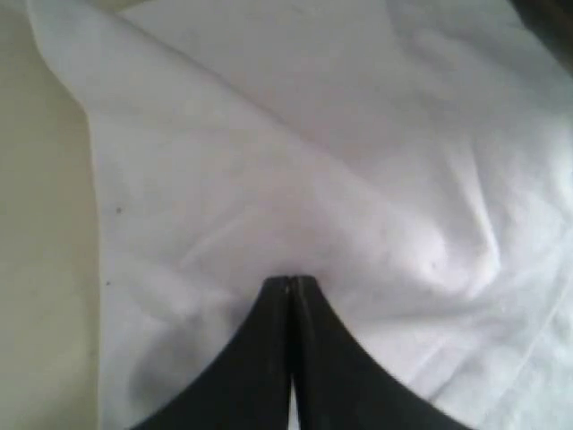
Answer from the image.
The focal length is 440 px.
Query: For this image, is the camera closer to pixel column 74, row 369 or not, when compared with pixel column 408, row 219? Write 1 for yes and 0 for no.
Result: 1
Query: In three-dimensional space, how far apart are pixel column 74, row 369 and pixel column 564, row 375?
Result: About 0.128 m.
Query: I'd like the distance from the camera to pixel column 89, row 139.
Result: About 0.122 m.
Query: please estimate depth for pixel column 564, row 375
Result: About 0.122 m.
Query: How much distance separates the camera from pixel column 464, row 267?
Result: About 0.126 m.
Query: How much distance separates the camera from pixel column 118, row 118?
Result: About 0.125 m.
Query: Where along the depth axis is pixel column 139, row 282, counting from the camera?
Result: About 0.113 m.
